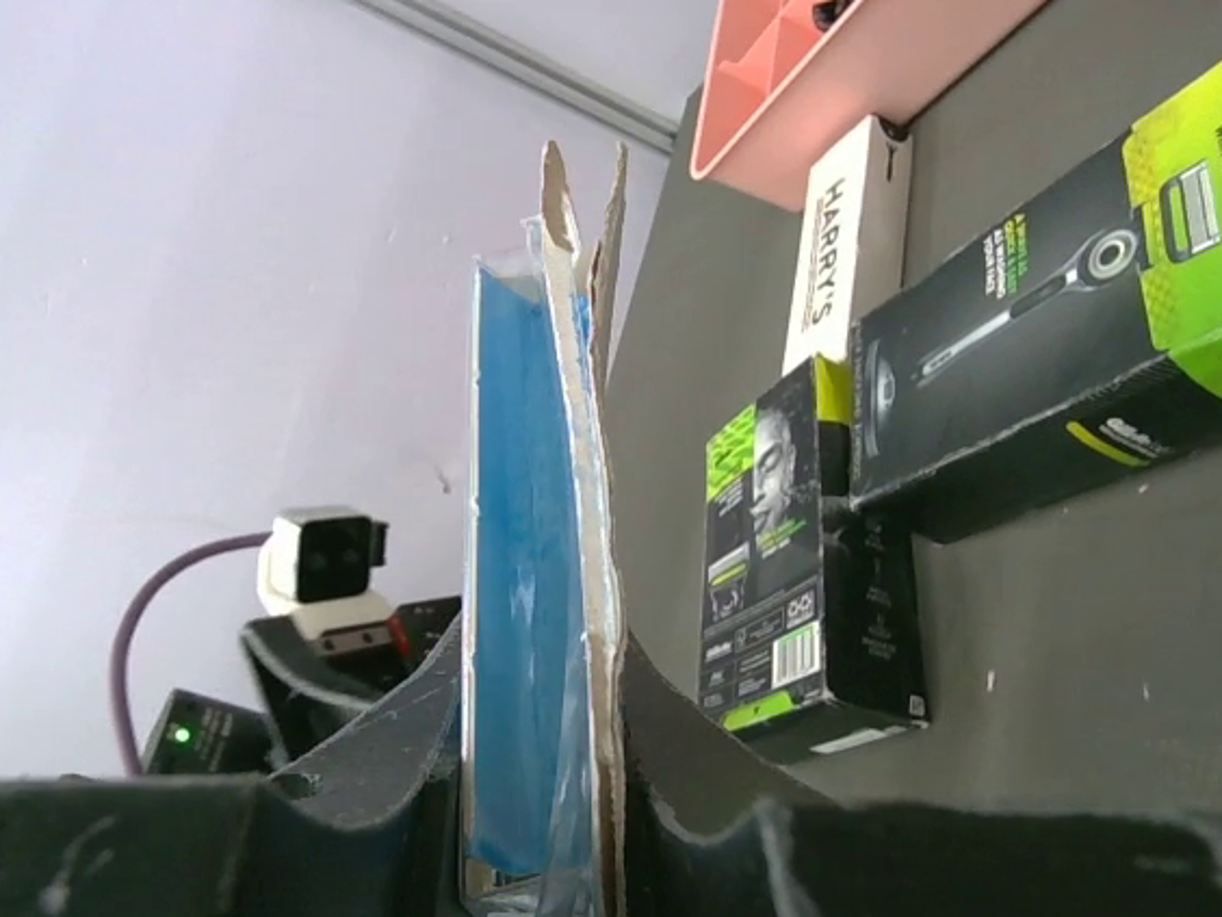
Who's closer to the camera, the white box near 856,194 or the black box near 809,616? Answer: The black box
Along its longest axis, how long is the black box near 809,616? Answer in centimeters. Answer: About 19 centimeters
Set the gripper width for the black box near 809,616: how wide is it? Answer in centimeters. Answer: About 11 centimeters
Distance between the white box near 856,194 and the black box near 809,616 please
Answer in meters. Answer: About 0.26 meters
